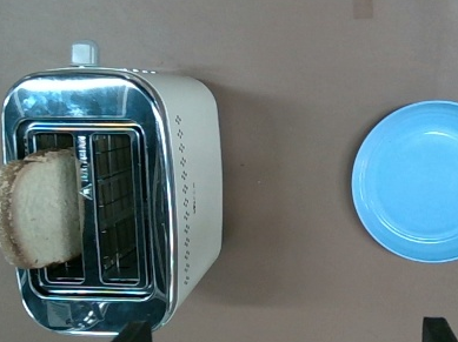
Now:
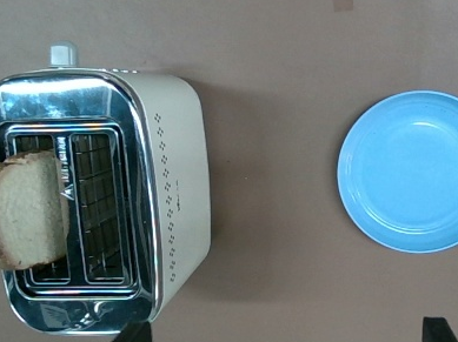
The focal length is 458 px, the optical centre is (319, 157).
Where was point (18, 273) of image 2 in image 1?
[32, 271]
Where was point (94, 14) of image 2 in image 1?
[113, 13]
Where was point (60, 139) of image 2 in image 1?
[81, 138]
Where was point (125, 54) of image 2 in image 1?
[142, 54]
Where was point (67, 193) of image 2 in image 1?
[85, 192]
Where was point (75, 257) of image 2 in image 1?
[91, 257]
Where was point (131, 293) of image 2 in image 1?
[145, 294]
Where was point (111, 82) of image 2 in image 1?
[133, 83]
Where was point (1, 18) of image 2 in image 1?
[20, 14]
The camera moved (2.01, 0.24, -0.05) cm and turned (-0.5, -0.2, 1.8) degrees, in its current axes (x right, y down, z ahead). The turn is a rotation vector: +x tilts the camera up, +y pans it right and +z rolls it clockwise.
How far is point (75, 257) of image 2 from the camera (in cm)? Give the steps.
Match in image 1: (91, 257)
Lens distortion: small
Without the rotation = (91, 257) rotated by (0.5, 0.2, -1.8) degrees = (97, 260)
Parallax in x = 97 - 75 = 22 px
Pixels from centre = 97 - 319 = -222 px
Depth = (focal length * move right - pixels from centre * move ahead) / parallax = (458 * 2.01 - (-222) * (-0.05)) / 22 = (920.58 - 11.1) / 22 = 909.48 / 22 = 41.3 cm
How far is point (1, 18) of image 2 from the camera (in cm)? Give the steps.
Match in image 1: (20, 14)
Lens distortion: small
Without the rotation = (20, 14) rotated by (0.5, 0.2, -1.8) degrees = (17, 19)
Parallax in x = 17 - 1 = 16 px
Pixels from centre = 17 - 319 = -302 px
Depth = (focal length * move right - pixels from centre * move ahead) / parallax = (458 * 2.01 - (-302) * (-0.05)) / 16 = (920.58 - 15.1) / 16 = 905.48 / 16 = 56.6 cm
